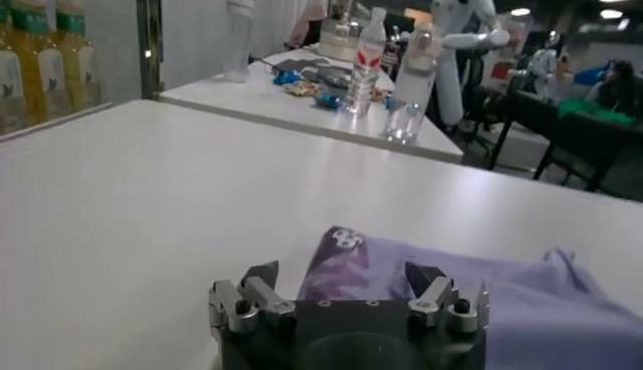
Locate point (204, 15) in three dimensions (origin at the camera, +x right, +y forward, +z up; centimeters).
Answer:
(-83.7, 234.4, 124.3)

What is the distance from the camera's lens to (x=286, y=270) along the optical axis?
9.97 inches

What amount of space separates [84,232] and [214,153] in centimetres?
19.1

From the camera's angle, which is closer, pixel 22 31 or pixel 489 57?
pixel 22 31

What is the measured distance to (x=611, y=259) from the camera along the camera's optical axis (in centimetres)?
36.0

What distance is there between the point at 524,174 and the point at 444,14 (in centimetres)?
198.5

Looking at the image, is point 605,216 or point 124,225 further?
point 605,216

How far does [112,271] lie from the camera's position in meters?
0.217

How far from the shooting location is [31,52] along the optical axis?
0.495m

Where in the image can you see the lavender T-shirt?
(522, 302)

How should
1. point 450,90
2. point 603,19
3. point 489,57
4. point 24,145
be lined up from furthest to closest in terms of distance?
1. point 603,19
2. point 489,57
3. point 450,90
4. point 24,145

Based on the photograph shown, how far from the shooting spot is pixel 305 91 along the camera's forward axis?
830 mm

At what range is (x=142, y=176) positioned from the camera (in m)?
0.334

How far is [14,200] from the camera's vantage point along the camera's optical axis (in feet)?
0.862

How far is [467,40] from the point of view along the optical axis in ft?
5.810

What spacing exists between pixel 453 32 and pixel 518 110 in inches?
44.11

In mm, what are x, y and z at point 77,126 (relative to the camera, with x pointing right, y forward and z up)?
(-302, 406, 79)

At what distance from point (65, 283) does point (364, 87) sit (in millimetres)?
665
